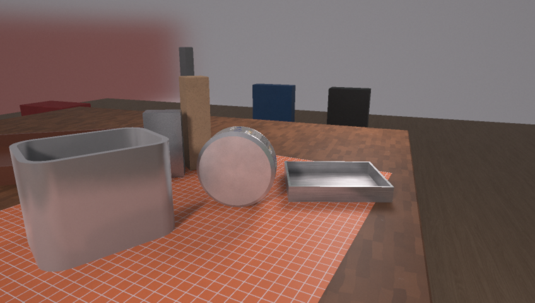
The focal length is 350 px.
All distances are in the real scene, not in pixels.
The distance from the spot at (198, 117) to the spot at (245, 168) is 15.6 cm.
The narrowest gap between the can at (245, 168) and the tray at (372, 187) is 1.8 cm.
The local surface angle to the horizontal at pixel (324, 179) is 0 deg.
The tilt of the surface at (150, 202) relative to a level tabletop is 90 deg.
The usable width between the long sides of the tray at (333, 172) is 9.0 cm.
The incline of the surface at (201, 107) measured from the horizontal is 90 deg.
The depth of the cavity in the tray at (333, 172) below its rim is 1.6 cm.
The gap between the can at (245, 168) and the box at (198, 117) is 9.6 cm.
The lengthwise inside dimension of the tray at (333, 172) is 11.3 cm.
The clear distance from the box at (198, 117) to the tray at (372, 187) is 10.8 cm.
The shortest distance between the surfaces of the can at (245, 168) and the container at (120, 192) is 4.0 cm.
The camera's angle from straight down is 74 deg.
